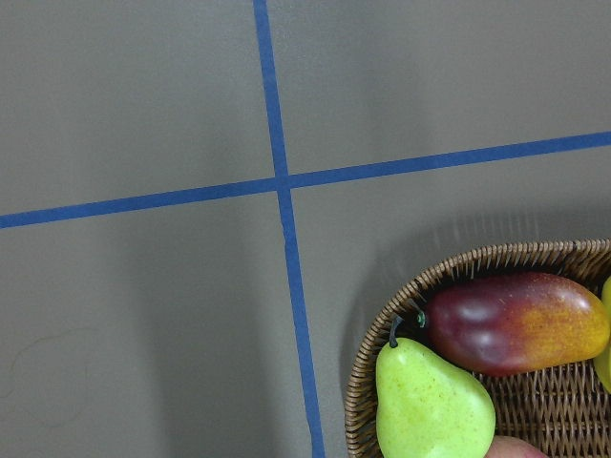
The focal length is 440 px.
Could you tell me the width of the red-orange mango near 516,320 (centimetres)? 6.1 centimetres
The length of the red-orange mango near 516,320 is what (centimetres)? 11.0 centimetres
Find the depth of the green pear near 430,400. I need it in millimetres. 263 millimetres
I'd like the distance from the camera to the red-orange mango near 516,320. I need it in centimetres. 26.7 centimetres
